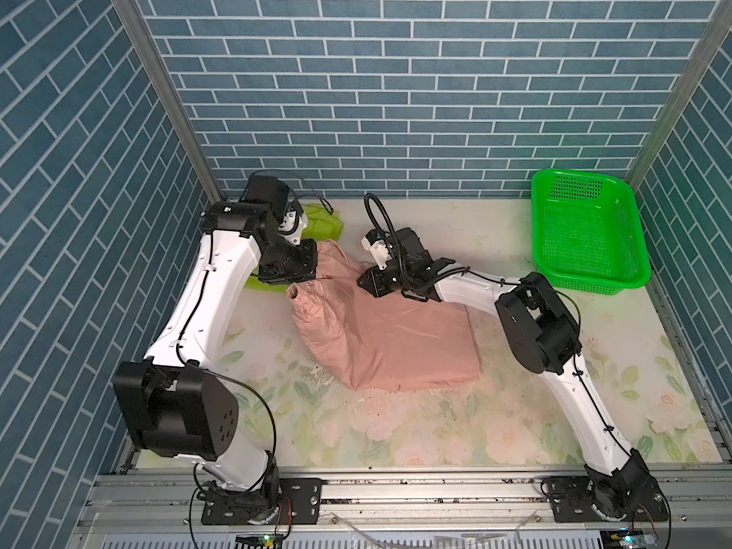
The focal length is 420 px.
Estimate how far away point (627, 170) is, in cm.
121.6
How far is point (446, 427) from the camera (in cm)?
84.0
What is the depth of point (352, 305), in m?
1.00
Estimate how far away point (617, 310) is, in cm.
101.5
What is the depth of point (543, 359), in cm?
61.5
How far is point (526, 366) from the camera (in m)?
0.65
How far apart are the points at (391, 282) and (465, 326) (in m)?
0.21
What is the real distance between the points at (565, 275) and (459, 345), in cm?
28.9
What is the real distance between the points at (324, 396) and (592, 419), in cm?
51.3
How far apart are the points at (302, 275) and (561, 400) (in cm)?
46.0
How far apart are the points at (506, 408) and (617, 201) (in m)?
0.66
